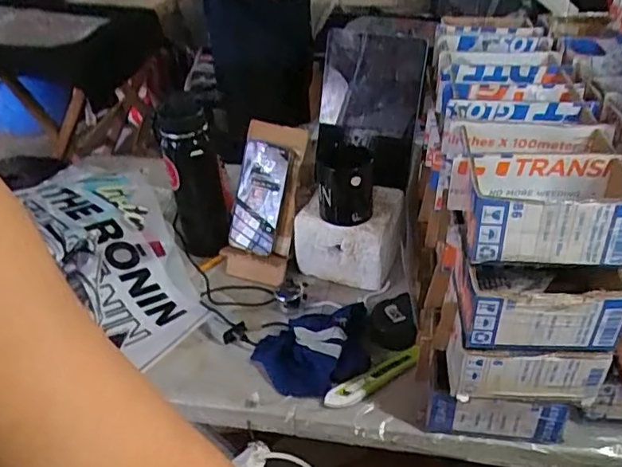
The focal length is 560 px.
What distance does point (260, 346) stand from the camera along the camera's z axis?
0.809 m

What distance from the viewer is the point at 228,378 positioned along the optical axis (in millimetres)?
770

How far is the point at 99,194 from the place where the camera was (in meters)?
0.942

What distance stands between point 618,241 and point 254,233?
2.159 feet

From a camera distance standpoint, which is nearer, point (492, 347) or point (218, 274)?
point (492, 347)

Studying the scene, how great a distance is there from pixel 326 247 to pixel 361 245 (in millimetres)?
62

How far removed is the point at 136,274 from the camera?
89.2 centimetres

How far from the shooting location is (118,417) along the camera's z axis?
0.267 meters

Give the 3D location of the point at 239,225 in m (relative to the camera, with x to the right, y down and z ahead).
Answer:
(-0.131, -0.015, 1.051)

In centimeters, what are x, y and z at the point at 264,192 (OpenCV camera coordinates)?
(-7.7, -6.9, 95.0)

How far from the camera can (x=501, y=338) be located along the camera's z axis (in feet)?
1.834

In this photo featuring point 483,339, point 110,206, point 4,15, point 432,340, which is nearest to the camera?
point 483,339

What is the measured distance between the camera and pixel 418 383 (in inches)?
28.61

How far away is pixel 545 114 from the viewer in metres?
0.686

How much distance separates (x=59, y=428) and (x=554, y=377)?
491 mm

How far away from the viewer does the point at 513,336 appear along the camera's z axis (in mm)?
555

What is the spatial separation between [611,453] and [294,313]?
460 millimetres

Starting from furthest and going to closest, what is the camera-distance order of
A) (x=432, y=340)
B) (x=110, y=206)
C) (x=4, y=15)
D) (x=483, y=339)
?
(x=4, y=15)
(x=110, y=206)
(x=432, y=340)
(x=483, y=339)

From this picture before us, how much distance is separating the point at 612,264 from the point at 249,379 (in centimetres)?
47.1

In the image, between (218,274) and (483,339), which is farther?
(218,274)

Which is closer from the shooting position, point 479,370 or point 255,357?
point 479,370

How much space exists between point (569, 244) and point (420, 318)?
279 millimetres

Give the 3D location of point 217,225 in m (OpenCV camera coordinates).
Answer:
(-0.157, -0.014, 0.965)
